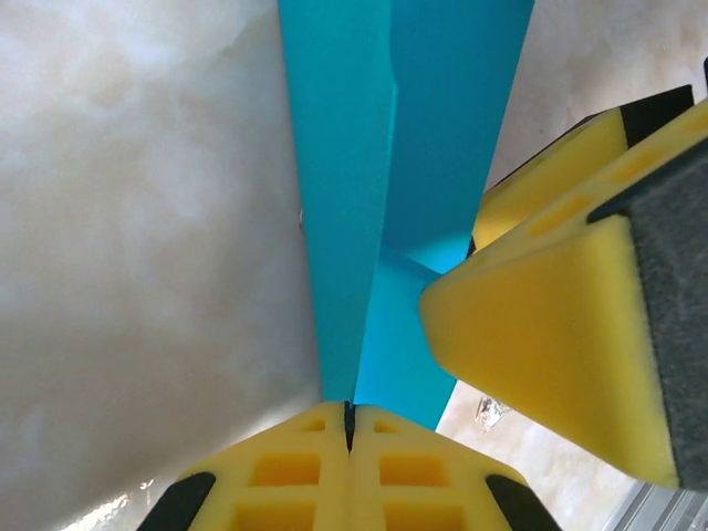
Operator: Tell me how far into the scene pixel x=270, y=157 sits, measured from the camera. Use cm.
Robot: 10.8 cm
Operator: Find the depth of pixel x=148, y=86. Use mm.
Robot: 94 mm
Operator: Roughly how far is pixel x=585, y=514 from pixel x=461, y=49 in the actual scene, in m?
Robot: 0.202 m
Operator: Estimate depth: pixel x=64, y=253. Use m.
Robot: 0.088 m
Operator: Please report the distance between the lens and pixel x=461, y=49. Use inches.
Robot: 4.4 in
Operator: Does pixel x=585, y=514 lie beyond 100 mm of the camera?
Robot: yes
